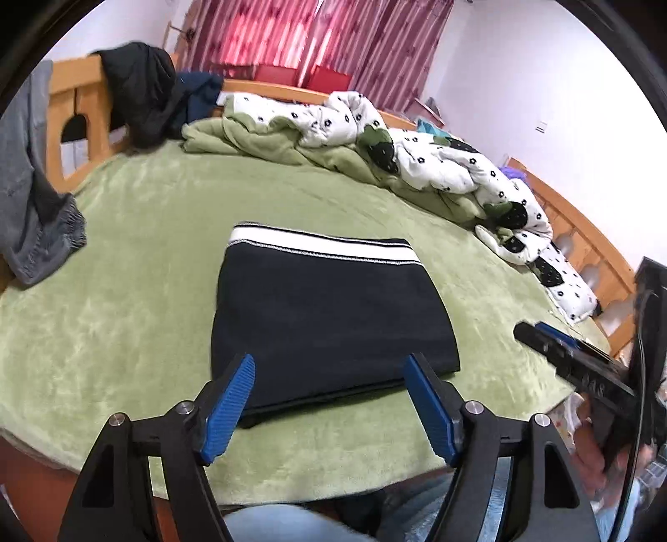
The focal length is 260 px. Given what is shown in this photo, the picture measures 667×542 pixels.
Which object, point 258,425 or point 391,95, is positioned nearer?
point 258,425

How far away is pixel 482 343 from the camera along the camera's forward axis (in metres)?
0.421

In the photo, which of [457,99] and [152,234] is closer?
[152,234]

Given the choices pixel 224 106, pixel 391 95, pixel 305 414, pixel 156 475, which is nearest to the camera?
pixel 156 475

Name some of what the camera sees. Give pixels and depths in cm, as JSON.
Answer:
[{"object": "fuzzy green blanket", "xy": [125, 300], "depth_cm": 27.2}]

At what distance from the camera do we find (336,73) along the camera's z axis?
62.76 inches

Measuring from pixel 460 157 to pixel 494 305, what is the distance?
53.0 cm

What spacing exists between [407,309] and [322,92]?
84.46 inches

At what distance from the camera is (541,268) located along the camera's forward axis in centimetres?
81.7

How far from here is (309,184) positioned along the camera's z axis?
2.252ft

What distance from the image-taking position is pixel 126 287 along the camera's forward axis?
0.946ft

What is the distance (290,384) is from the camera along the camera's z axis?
0.761 ft

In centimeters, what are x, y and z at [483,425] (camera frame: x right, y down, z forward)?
(4.8, 4.2, 6.1)

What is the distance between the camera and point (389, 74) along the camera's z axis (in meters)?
1.741

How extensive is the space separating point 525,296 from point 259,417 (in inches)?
32.08

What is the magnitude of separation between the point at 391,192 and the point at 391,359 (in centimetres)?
71.6

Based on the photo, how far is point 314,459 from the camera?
0.222 metres

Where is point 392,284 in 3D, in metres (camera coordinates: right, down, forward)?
(0.094, -0.008, 0.379)
